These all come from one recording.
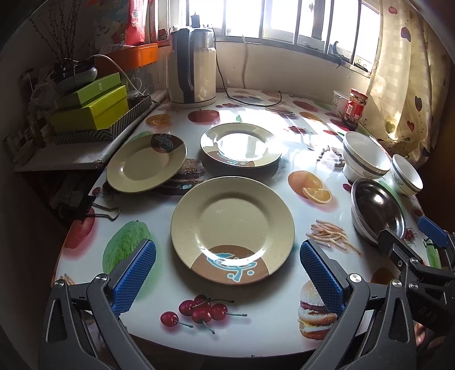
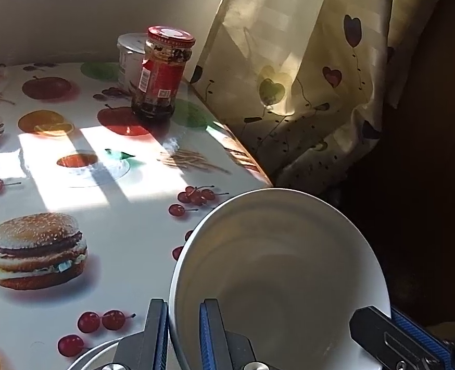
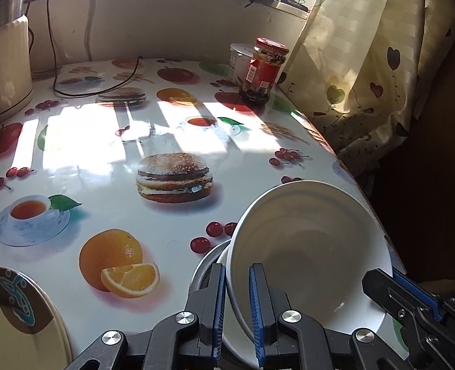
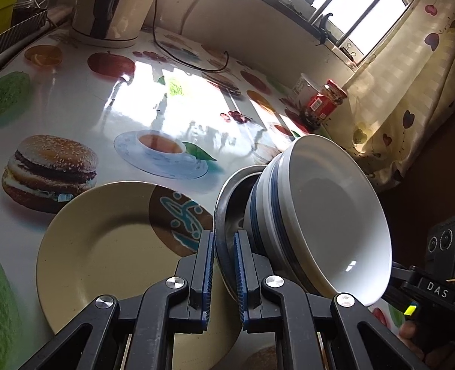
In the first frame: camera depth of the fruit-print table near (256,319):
139 mm
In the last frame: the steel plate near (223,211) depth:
128 mm
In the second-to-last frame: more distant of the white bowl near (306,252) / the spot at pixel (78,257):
the spot at pixel (78,257)
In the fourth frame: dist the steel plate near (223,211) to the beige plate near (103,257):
89 mm
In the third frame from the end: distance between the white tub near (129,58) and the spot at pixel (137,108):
87 mm
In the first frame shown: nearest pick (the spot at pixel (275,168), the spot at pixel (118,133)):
the spot at pixel (275,168)
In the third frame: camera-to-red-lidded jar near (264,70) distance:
410 mm
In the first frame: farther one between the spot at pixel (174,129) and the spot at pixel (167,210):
the spot at pixel (174,129)
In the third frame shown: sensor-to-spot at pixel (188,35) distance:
527 mm
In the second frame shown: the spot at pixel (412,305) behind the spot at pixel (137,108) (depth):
421 mm
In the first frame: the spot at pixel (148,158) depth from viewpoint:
283 mm
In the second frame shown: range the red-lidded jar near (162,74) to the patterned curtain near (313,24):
292 mm
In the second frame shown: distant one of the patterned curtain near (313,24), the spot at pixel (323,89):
the spot at pixel (323,89)
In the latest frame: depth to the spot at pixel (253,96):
483 mm
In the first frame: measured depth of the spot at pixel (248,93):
561 mm
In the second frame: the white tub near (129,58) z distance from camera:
448 mm
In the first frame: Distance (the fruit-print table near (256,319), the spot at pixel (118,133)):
461 mm
